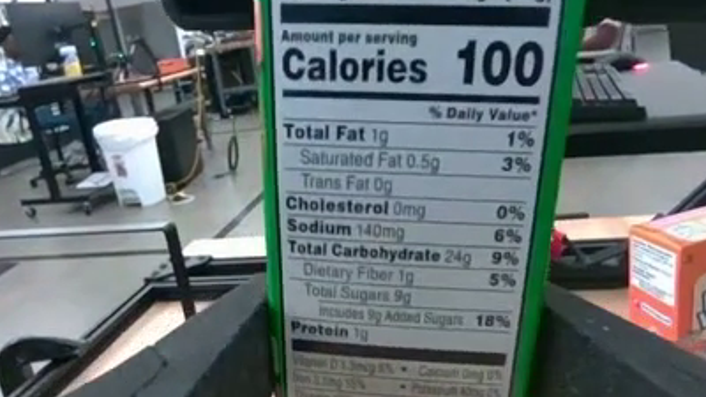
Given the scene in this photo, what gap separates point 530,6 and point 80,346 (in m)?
0.544

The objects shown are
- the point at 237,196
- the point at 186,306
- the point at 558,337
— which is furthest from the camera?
the point at 237,196

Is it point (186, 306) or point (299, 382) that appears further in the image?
point (186, 306)

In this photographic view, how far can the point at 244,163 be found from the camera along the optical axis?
4.696 meters

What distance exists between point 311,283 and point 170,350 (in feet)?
0.077

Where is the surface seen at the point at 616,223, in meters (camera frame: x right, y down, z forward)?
(0.301, 0.028, 0.656)

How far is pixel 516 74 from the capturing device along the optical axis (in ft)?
0.241

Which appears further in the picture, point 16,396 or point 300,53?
point 16,396

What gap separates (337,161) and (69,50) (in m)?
4.382

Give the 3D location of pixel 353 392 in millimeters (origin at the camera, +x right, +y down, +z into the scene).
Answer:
(0, 32, 93)

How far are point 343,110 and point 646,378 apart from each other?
0.162 feet

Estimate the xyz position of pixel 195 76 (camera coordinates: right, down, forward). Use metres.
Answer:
(-1.357, -1.044, 4.876)

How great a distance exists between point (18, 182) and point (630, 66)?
519.4 cm

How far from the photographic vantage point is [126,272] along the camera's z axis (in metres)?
2.907

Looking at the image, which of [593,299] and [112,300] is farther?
[112,300]

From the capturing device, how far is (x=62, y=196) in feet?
13.370

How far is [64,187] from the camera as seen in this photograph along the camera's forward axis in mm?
4284

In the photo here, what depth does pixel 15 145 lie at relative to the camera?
18.370 feet

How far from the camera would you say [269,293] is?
0.090 metres

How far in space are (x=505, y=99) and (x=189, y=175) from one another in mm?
4459

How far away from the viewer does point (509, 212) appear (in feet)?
0.262

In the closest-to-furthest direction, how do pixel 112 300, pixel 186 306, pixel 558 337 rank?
pixel 558 337, pixel 186 306, pixel 112 300

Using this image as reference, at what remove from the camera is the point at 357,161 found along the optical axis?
0.080 meters
